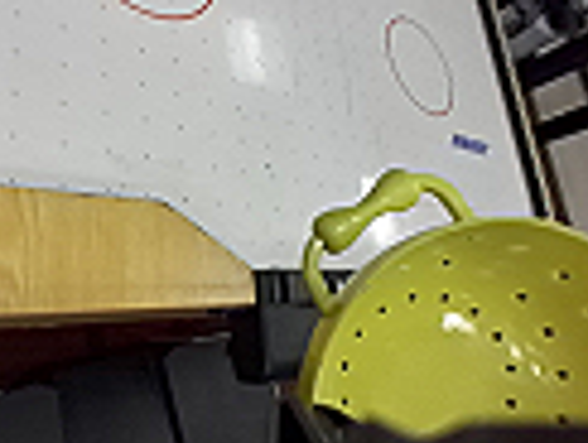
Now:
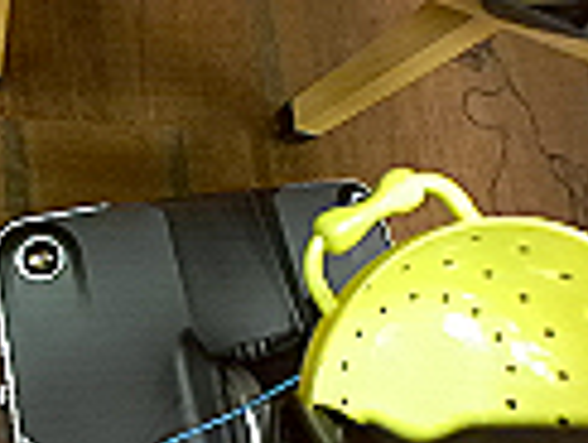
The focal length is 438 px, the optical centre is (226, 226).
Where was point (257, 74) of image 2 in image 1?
hidden
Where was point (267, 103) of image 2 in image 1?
hidden
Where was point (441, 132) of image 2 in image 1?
hidden
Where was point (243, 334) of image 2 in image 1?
out of view
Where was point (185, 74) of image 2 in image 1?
hidden
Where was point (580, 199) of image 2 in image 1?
hidden
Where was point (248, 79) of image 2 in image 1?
hidden
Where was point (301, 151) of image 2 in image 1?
hidden
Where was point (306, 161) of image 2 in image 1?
hidden
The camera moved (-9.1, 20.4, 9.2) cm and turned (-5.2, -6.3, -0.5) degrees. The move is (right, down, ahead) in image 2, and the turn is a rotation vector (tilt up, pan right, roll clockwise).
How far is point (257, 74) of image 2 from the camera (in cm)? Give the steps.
Same point in image 1: hidden, so can't triangulate
Estimated depth: about 106.4 cm
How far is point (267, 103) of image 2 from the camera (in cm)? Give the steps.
Same point in image 1: hidden, so can't triangulate
Estimated depth: about 106.3 cm
